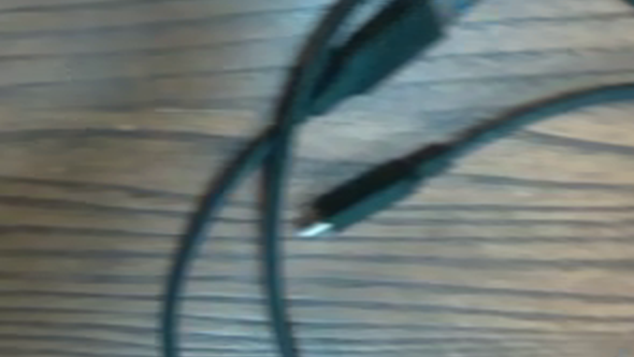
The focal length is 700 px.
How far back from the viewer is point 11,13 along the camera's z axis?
16.0 centimetres

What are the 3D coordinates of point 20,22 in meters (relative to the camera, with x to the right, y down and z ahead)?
(-0.069, -0.036, 0.160)

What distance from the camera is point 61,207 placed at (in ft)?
0.554

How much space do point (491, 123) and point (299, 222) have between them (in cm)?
5.5

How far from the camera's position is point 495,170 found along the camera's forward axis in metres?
0.181

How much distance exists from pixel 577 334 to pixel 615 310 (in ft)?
0.041

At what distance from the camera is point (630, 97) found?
182 millimetres

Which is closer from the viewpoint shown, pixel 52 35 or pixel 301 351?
pixel 52 35

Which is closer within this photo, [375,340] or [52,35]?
[52,35]

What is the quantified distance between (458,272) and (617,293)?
0.045 metres

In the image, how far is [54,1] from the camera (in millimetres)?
160

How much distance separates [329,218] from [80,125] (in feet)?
0.213

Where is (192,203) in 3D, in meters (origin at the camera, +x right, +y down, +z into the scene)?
(-0.031, 0.006, 0.173)

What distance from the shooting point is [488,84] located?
177 mm

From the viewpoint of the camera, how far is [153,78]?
166 mm

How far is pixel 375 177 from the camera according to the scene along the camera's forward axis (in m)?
0.177

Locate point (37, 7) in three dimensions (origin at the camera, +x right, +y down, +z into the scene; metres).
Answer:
(-0.065, -0.040, 0.160)

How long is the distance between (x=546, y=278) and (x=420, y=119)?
0.183ft

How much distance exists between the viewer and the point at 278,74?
170mm

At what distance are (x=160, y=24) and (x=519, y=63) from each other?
0.089m
